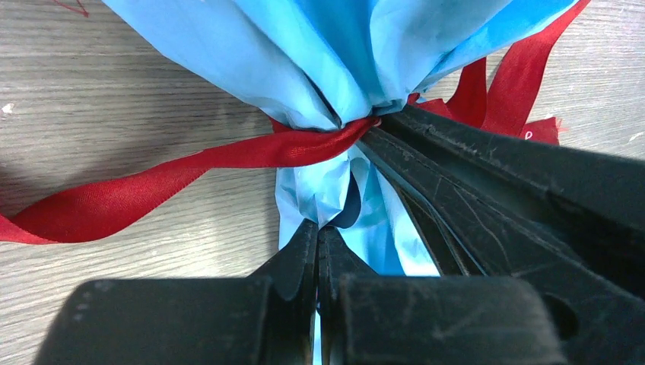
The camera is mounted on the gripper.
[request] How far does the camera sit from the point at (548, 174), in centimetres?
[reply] 7.2 centimetres
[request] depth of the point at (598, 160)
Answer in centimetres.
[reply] 6.9 centimetres
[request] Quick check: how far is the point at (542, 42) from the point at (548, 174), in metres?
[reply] 0.180 metres
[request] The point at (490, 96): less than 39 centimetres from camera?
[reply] yes
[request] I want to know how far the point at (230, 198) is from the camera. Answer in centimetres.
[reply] 15.0 centimetres
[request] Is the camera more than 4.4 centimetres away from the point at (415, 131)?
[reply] yes
